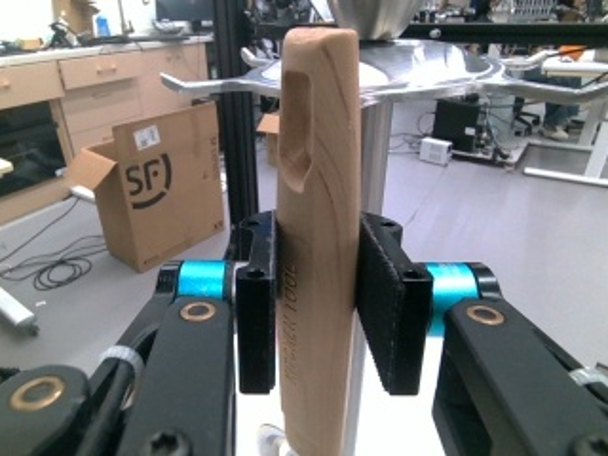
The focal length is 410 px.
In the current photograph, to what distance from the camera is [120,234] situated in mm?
1774

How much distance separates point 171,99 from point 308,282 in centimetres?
324.4

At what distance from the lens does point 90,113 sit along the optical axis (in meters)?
2.50

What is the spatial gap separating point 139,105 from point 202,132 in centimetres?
126.1

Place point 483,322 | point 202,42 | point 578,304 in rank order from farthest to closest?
point 202,42 → point 578,304 → point 483,322

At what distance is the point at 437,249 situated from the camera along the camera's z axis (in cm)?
198.6

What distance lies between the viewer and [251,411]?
0.46 meters

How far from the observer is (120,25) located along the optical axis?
2.83 m

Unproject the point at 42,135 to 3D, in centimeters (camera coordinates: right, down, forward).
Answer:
(-154.5, -54.6, 233.2)

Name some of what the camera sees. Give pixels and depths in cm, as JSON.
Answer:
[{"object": "wooden handle", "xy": [318, 236], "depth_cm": 9.3}]

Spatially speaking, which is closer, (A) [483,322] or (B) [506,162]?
(A) [483,322]

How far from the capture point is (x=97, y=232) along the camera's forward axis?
83.64 inches

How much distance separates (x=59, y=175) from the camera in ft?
8.13

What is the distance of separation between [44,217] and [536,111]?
386.5cm

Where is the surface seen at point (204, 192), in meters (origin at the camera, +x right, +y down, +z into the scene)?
(-0.482, -0.169, 1.962)

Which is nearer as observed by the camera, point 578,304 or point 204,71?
point 578,304

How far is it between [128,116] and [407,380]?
303.0 centimetres

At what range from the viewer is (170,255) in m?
1.91
